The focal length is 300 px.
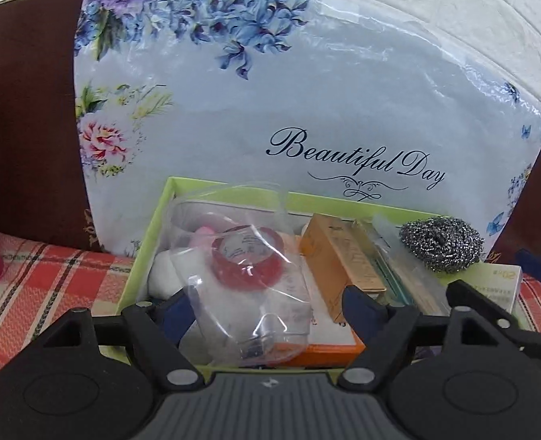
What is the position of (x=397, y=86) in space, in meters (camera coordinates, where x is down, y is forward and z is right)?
(-0.105, 0.204, 0.101)

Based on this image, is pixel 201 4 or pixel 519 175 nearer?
pixel 201 4

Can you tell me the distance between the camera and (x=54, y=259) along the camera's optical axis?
0.798 feet

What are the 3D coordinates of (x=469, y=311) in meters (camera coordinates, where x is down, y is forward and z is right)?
(0.032, 0.083, 0.069)

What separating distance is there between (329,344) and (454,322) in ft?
0.290

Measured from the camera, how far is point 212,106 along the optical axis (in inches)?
7.97

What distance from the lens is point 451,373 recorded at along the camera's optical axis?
0.054 metres

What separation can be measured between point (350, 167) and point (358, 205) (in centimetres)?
3.5

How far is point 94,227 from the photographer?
0.842ft

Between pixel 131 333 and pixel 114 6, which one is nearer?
pixel 131 333

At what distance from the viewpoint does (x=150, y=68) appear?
17.9cm

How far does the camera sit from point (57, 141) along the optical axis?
0.660ft

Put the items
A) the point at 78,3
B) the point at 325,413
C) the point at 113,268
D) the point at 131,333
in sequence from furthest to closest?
the point at 113,268 → the point at 78,3 → the point at 131,333 → the point at 325,413

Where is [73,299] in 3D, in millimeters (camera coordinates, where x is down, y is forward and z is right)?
(70, 214, -172)

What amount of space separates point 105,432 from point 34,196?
28.7 cm

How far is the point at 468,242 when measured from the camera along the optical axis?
0.199 meters

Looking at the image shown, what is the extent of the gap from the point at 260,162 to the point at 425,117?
14.8 cm

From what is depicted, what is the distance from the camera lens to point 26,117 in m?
0.185

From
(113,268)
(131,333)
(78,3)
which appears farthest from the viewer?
(113,268)

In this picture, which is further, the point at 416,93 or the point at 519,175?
the point at 519,175

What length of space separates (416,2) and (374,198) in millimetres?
187

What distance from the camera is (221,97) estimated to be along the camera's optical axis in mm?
200

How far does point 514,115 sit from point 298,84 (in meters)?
0.237
